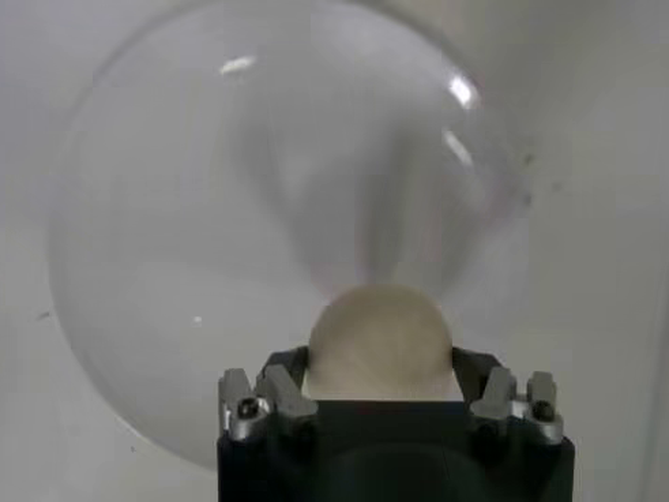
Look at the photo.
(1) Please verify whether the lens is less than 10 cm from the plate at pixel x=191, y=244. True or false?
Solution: false
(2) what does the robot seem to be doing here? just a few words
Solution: moving a pale rounded object
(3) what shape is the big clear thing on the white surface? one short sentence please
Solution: it's round, like a circle.
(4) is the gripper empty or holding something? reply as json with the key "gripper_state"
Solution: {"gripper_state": "holding something"}
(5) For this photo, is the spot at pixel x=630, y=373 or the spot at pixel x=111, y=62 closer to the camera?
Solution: the spot at pixel x=111, y=62
